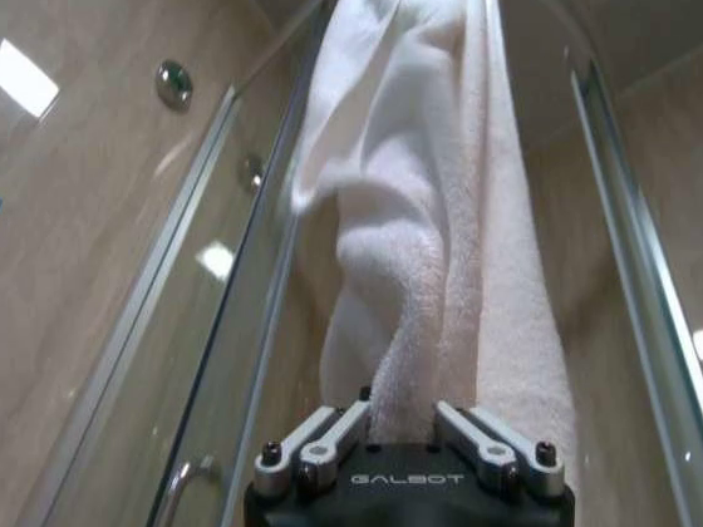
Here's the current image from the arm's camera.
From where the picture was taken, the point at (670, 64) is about 121cm away.
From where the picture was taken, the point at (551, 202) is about 135cm away.
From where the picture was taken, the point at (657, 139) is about 115cm away.
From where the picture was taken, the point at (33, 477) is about 66cm away.
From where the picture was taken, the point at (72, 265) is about 79cm away.
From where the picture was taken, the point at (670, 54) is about 120cm away.
